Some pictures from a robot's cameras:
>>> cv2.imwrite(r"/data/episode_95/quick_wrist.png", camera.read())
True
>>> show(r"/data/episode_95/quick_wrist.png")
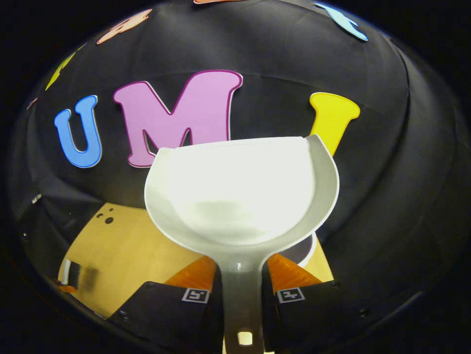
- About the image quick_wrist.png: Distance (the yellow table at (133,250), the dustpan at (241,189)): 560mm
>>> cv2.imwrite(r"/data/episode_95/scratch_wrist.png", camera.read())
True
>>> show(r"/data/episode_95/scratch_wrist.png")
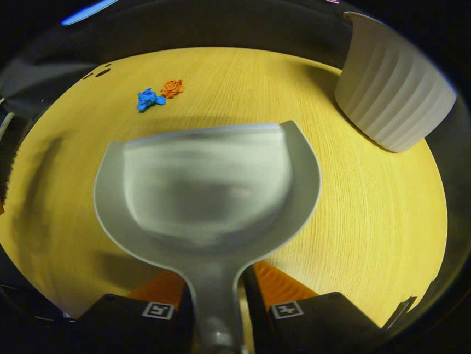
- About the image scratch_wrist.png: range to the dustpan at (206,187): 172mm
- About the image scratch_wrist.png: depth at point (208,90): 246mm
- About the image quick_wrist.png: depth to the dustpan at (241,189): 172mm
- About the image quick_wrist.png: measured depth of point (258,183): 172mm
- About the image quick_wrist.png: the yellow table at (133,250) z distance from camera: 435mm
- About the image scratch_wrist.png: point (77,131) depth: 205mm
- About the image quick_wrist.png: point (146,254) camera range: 435mm
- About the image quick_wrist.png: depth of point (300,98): 274mm
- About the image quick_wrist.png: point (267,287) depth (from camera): 73mm
